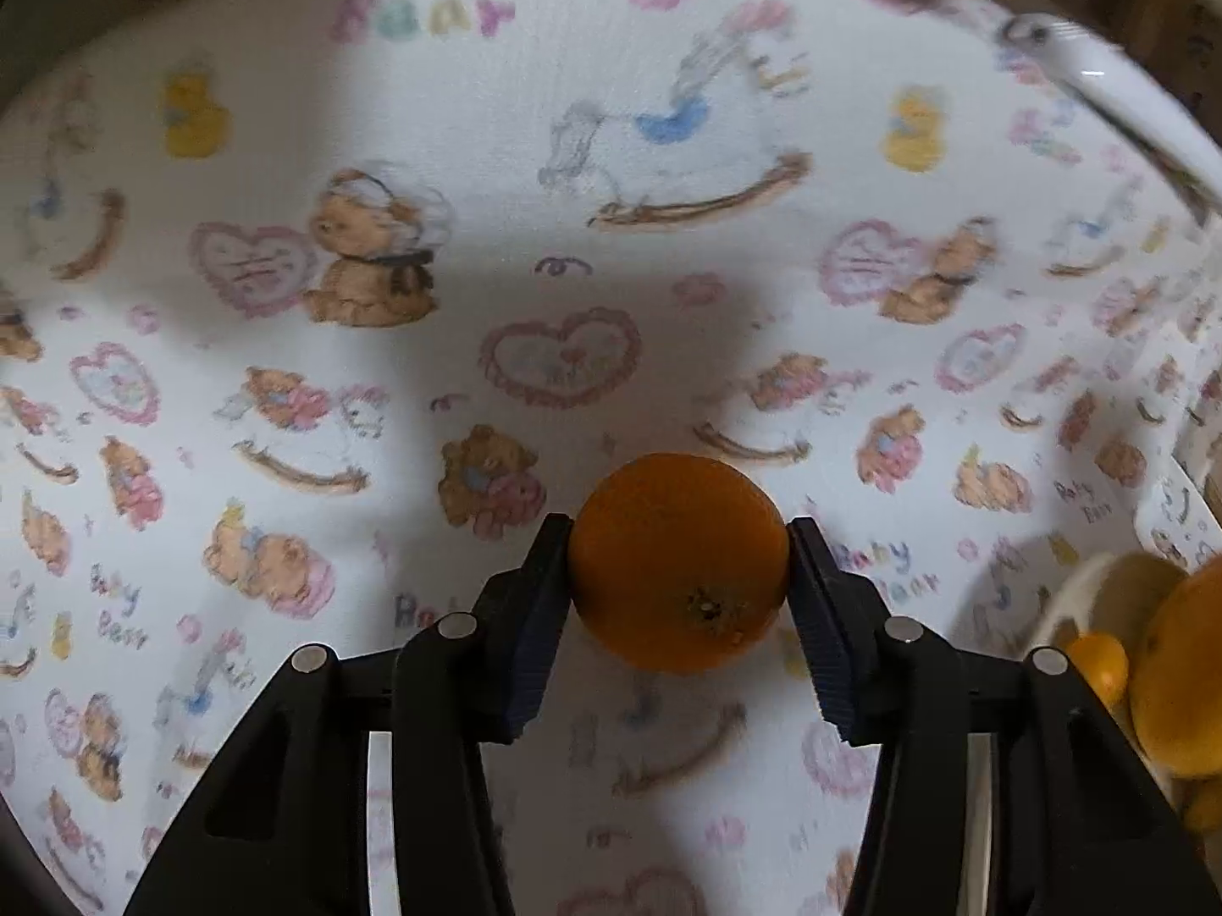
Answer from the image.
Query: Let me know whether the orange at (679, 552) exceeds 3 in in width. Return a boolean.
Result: False
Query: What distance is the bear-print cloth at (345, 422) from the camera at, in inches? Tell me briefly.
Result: It's about 4.4 in away.
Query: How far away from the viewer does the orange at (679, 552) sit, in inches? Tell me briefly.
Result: Looks like 3.8 in.
